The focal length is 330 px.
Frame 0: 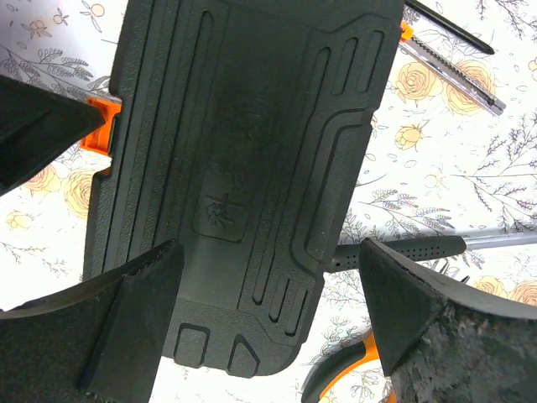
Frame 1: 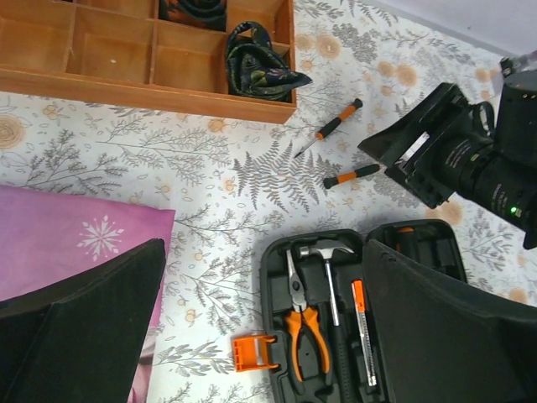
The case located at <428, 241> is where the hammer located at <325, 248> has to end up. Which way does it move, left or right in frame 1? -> right
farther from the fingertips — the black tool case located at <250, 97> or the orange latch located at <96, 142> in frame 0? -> the orange latch
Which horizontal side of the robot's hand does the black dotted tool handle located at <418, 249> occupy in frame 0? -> right
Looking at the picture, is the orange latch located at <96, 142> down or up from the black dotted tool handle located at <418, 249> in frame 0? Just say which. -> up
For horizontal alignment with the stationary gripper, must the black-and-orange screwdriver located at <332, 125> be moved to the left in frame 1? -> yes
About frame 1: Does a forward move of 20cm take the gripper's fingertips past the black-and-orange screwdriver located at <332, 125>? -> no
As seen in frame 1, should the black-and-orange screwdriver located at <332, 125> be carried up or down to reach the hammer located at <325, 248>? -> down
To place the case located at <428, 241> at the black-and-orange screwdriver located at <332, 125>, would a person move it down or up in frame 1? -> up
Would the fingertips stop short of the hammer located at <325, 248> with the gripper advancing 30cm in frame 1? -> no
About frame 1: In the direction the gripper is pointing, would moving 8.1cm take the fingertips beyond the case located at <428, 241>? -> no
